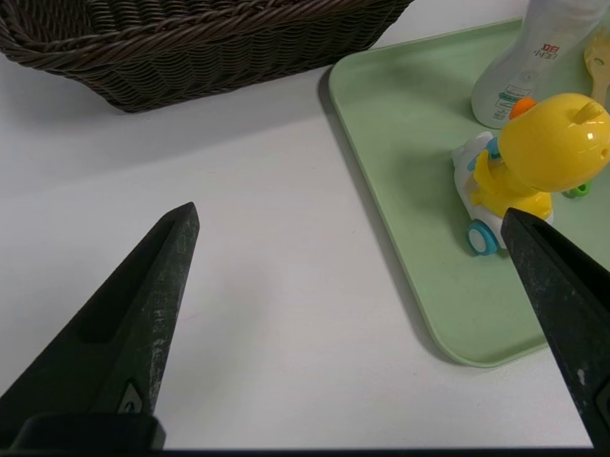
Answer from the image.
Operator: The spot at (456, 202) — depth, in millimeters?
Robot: 310
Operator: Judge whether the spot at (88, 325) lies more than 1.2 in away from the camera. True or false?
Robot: true
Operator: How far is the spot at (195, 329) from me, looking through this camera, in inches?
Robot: 10.8
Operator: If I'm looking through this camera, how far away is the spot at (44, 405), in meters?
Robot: 0.061
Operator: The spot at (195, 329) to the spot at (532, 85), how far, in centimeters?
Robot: 28.9
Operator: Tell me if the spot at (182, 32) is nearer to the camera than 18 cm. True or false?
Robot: false
